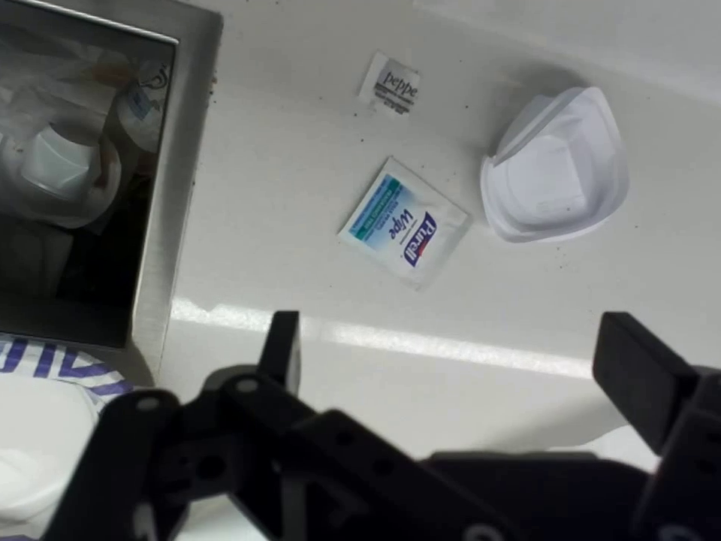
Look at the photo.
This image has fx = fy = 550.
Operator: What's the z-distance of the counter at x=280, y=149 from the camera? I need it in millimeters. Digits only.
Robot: 278
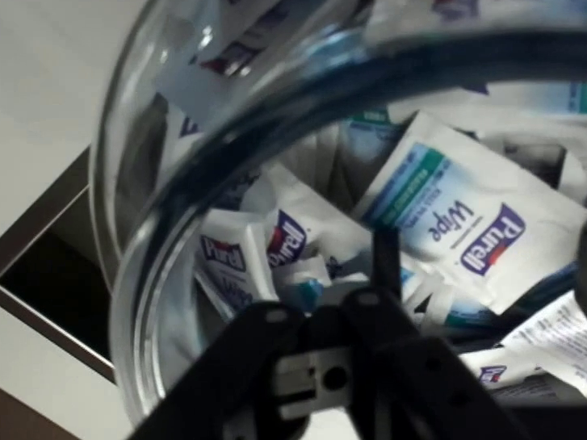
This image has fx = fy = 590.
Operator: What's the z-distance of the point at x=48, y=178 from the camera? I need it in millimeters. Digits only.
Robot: 428
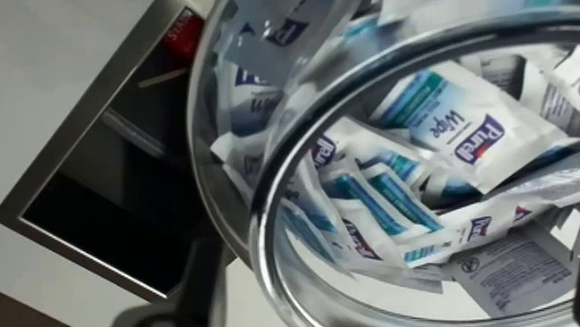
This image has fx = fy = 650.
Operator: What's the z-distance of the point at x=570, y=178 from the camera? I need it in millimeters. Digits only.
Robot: 262
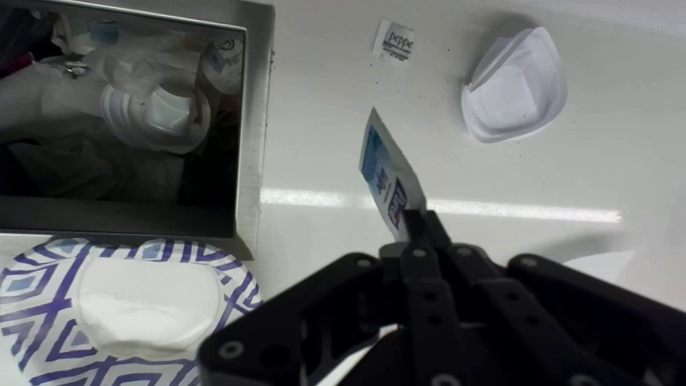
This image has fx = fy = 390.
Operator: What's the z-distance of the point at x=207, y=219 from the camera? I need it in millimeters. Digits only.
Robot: 332
